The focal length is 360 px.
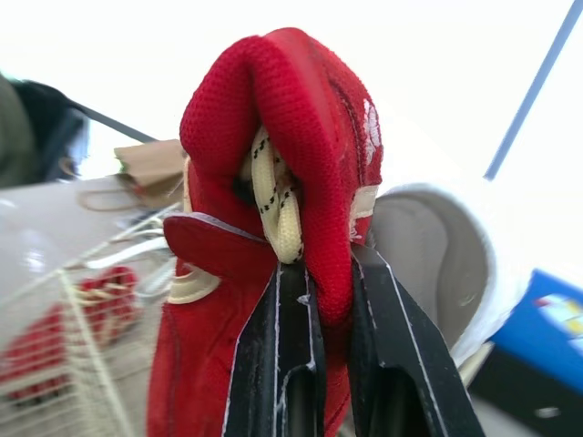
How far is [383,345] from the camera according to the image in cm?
6.1

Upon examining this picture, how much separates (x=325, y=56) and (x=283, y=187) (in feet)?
0.108

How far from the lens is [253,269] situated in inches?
3.85

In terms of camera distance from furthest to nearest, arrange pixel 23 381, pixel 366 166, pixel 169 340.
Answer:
pixel 23 381, pixel 169 340, pixel 366 166

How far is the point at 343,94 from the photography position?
0.081 metres

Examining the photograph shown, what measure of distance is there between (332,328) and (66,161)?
1065 millimetres

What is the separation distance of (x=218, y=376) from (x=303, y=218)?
7.0 centimetres

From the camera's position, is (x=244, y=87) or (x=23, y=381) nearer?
(x=244, y=87)

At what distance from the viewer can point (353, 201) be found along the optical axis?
0.085 meters

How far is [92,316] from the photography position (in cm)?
37.1

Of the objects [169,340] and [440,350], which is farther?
[169,340]

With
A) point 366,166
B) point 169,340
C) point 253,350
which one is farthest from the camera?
point 169,340

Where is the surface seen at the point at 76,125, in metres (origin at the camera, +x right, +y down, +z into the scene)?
(-0.594, -0.263, 0.970)

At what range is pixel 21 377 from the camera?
33.7 cm

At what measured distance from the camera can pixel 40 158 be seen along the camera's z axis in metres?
0.896

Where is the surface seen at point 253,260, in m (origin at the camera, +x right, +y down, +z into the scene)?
(-0.010, 0.011, 0.095)

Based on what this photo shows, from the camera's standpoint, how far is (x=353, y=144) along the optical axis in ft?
0.268

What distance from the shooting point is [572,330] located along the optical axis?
430 millimetres

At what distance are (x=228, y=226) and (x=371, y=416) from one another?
5.6cm

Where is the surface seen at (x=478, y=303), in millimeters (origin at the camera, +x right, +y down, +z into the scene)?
(78, 35, 147)

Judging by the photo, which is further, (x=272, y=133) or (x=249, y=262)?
(x=249, y=262)

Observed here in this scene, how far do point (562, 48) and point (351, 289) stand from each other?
2.512ft

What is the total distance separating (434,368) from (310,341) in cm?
2.1
